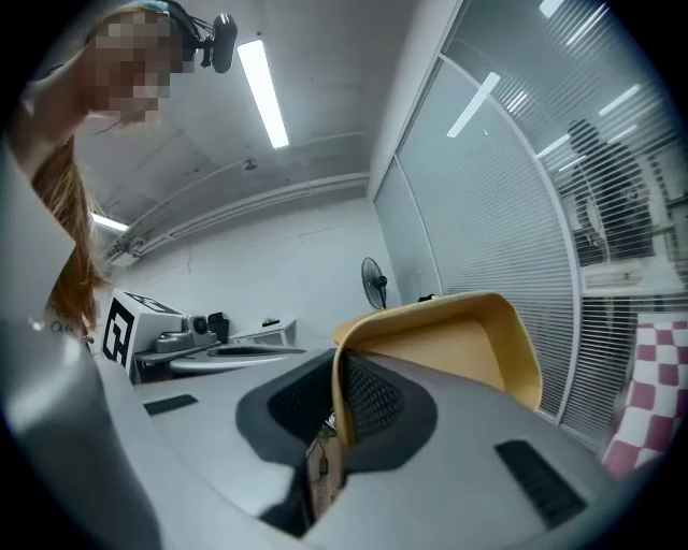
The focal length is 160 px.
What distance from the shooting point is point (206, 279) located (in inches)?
99.49

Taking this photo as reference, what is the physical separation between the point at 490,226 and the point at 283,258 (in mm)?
2725

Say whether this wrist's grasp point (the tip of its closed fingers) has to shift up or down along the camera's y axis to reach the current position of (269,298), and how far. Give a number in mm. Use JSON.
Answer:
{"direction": "down", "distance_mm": 395}

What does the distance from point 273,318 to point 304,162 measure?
2716 millimetres

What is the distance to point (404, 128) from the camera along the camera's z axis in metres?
1.15

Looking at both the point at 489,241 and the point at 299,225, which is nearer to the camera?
the point at 489,241

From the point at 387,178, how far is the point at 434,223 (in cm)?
102.2

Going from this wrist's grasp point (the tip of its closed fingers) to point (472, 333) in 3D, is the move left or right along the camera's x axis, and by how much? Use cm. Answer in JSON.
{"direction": "right", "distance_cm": 12.9}

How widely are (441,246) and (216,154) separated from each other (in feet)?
11.41

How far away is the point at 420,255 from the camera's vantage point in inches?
63.73

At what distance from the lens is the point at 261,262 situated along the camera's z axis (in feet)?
8.68

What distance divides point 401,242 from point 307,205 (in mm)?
1830

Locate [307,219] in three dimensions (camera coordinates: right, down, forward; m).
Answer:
(-0.666, -0.934, 2.788)

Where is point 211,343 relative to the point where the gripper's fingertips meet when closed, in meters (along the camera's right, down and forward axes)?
(-0.148, 0.030, 0.040)

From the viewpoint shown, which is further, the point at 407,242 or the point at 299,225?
the point at 299,225

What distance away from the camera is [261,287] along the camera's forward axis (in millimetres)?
2593

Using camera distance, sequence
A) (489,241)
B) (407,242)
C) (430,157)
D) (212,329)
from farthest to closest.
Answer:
1. (212,329)
2. (407,242)
3. (430,157)
4. (489,241)

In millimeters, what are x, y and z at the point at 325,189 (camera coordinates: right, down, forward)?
(-325, -1338, 2462)

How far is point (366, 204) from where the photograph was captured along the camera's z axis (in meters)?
2.86

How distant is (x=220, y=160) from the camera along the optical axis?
2.04m

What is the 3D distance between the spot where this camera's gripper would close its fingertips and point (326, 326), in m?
2.65

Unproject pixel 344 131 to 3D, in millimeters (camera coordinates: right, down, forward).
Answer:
(-11, -2310, 2179)

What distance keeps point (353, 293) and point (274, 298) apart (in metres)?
1.32

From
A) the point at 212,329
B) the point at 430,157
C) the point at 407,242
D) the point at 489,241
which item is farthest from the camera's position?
the point at 212,329

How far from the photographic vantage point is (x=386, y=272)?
8.858 ft

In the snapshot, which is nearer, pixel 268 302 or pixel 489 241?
pixel 489 241

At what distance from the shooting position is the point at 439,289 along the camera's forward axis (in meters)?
1.43
